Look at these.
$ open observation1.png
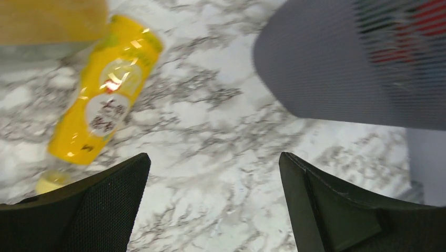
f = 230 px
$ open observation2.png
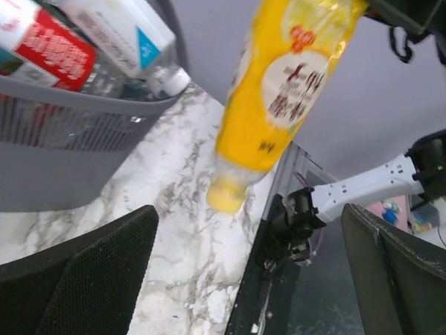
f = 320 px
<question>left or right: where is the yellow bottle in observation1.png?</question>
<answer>left</answer>
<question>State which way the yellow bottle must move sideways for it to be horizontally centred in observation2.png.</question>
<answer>left</answer>
